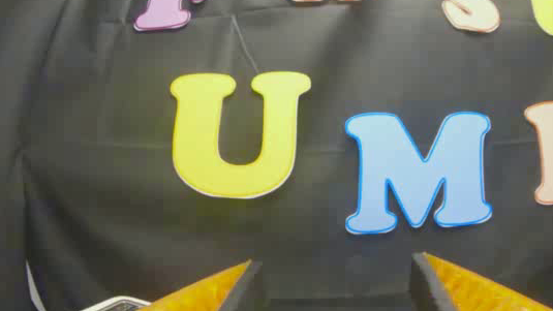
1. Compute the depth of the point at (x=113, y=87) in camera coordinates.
The camera sees the point at (x=113, y=87) at a depth of 85.9 cm.
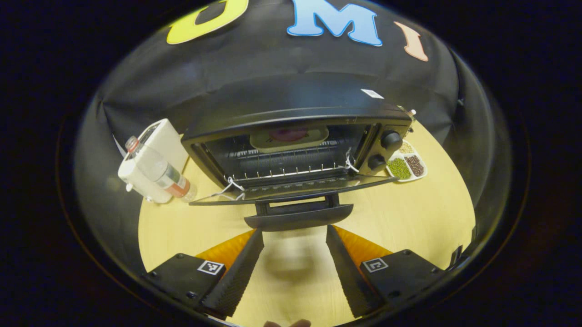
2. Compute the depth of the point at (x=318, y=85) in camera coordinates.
The camera sees the point at (x=318, y=85) at a depth of 20.6 cm.
